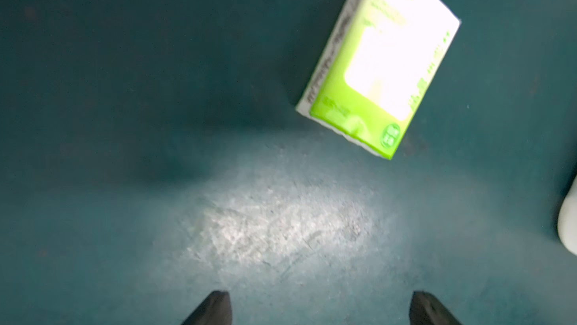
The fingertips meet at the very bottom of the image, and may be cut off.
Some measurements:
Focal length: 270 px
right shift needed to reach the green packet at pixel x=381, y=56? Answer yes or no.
yes

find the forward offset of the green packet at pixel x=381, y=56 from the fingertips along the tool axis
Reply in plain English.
It's 6.3 centimetres.

